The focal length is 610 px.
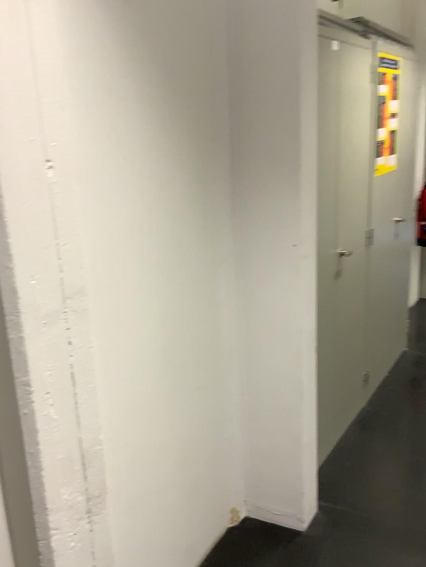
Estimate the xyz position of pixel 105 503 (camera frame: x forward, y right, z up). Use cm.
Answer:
(171, -30, -62)

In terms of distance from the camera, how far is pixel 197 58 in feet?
6.48

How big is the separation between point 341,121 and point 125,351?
157 cm

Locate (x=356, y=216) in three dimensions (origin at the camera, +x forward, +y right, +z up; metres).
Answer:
(3.03, 0.71, 0.33)

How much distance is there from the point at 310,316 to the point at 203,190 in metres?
0.60

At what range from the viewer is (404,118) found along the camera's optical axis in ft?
12.7

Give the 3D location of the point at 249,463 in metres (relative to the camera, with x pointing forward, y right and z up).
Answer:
(2.44, 0.15, -0.72)

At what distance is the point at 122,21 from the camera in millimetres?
1619

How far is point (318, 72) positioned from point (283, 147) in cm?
59

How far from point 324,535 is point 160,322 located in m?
1.13

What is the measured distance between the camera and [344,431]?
3090 millimetres

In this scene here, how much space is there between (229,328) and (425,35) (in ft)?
12.2

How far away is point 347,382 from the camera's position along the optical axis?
3.13 meters

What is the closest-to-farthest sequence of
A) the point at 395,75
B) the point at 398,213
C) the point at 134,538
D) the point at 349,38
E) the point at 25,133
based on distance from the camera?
the point at 25,133, the point at 134,538, the point at 349,38, the point at 395,75, the point at 398,213

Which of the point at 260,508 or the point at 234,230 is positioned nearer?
the point at 234,230

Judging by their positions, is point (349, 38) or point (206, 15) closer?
point (206, 15)

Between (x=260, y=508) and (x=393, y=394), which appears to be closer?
(x=260, y=508)

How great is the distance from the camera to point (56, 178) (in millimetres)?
1424

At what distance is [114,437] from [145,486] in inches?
11.1

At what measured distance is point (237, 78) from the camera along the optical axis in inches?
82.0

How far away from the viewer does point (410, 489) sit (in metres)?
2.60

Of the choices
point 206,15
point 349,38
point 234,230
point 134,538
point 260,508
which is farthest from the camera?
point 349,38

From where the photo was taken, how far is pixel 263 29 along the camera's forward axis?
1.99 metres
